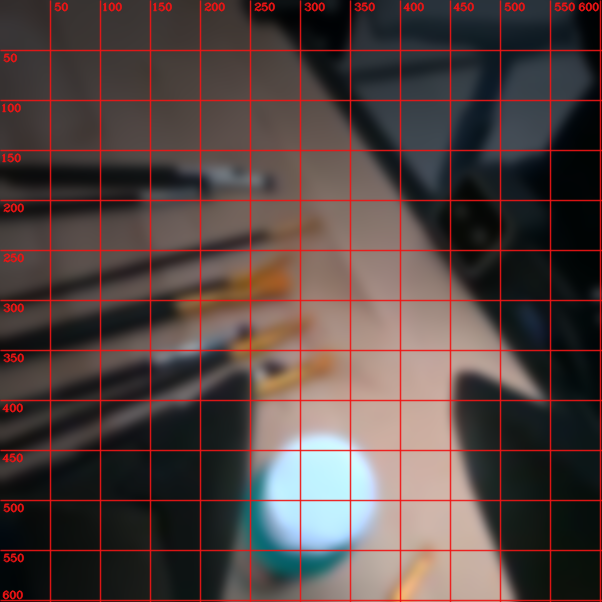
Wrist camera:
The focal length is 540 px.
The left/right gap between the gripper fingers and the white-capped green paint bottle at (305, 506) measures 1.1 centimetres left.
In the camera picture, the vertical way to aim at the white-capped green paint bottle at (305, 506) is down.
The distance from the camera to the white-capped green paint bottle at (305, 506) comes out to 12.7 centimetres.
